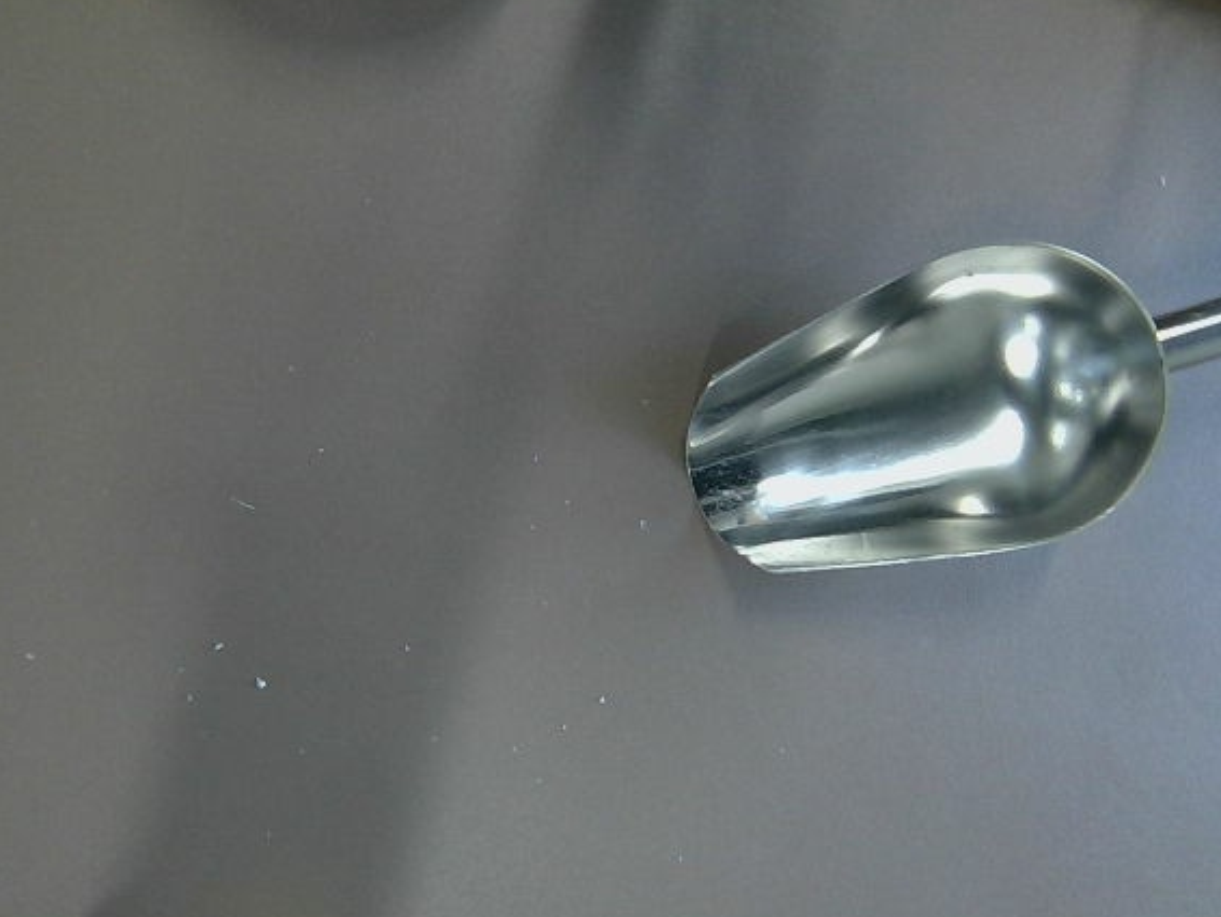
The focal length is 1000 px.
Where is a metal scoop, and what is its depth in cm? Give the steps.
Position in the image: (930, 415)
Edges: (688, 431), (1166, 382)
Span in the image = √((1166 − 688)² + (431 − 382)²) = 481 px
Physical span ≈ 15.1 cm
Distance from the camera = focal length × physical span / span in the image = 1000 × 15.1 / 481 = 31.4 cm
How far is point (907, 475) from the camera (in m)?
0.32
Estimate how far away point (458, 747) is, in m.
0.34
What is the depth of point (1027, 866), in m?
0.35
